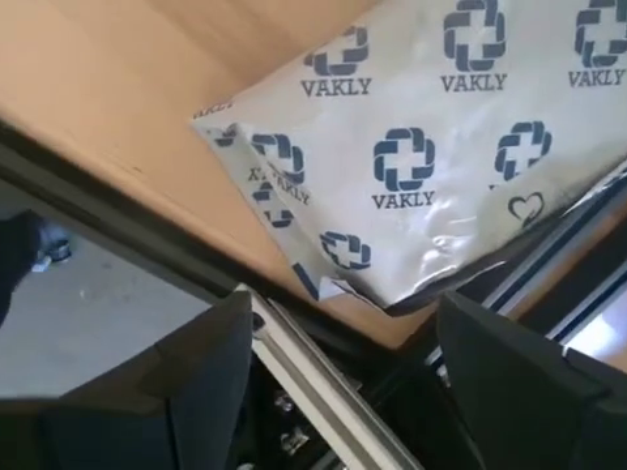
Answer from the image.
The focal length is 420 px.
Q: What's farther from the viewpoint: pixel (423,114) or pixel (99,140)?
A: pixel (99,140)
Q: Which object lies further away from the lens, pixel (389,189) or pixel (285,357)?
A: pixel (285,357)
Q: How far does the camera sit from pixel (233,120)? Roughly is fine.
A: about 15 cm
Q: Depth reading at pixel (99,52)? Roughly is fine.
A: about 16 cm
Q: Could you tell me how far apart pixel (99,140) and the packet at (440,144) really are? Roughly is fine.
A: about 14 cm
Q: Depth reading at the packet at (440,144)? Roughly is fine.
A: about 15 cm
